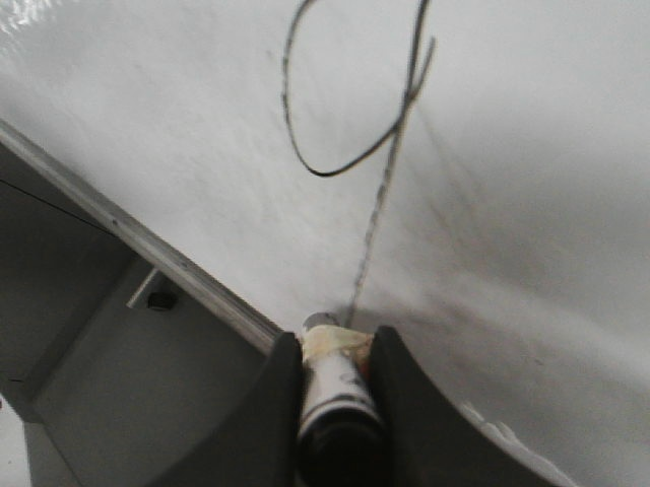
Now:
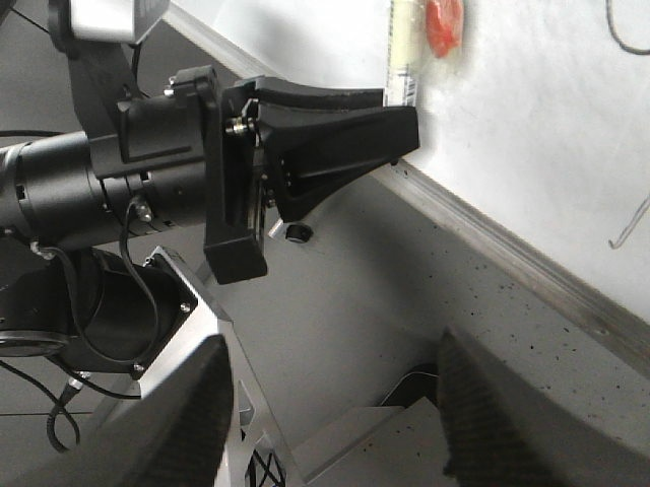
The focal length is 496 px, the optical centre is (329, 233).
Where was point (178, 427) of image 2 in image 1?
on the gripper
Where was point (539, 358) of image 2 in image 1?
hidden
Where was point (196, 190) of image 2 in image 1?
moved
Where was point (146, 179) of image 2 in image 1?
moved
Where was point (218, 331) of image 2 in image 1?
[21, 434]
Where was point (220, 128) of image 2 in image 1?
moved
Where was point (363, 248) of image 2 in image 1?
hidden
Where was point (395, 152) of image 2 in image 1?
moved
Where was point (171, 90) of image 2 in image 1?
moved
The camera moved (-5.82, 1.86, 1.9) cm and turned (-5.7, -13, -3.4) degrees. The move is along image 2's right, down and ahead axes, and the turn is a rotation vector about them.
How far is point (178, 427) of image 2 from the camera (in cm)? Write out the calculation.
Same point in image 1: it moves with the camera, so can't triangulate
Depth: about 8.2 cm
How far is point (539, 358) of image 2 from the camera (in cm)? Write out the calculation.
Same point in image 1: hidden, so can't triangulate
Depth: about 94.7 cm
